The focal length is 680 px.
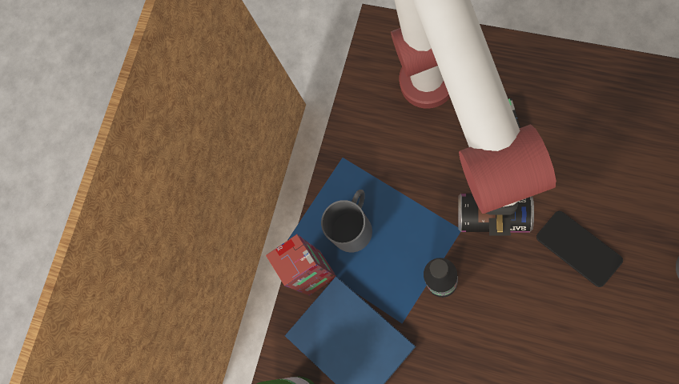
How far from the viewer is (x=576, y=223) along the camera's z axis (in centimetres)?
131.9

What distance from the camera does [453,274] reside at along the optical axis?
119.1cm

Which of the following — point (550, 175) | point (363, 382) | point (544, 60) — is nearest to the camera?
point (550, 175)

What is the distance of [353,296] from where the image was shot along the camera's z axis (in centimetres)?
133.6

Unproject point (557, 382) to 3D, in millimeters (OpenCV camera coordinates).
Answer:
(408, 357, 1267)

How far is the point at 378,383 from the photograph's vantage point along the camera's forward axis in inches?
50.77

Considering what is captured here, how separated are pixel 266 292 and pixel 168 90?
1006 millimetres

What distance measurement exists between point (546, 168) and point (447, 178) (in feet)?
1.77

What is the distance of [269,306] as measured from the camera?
2269 mm

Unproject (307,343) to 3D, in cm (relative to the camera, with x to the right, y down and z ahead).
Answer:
(-6.2, 29.8, 133.0)

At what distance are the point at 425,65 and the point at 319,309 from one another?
1.687ft

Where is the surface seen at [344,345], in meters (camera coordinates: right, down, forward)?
(0.010, 0.298, 1.317)

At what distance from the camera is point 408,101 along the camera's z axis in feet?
4.71

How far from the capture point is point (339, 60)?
243.0 centimetres

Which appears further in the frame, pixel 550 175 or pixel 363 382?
pixel 363 382

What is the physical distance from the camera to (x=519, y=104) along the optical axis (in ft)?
4.60

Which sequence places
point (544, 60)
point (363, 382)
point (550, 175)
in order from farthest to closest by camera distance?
1. point (544, 60)
2. point (363, 382)
3. point (550, 175)

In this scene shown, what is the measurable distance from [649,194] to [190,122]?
3.283ft

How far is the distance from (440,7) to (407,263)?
63.0 centimetres

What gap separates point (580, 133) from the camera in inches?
53.77

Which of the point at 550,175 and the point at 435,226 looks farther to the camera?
the point at 435,226

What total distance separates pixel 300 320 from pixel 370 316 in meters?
0.14

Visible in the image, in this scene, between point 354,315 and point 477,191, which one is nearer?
point 477,191
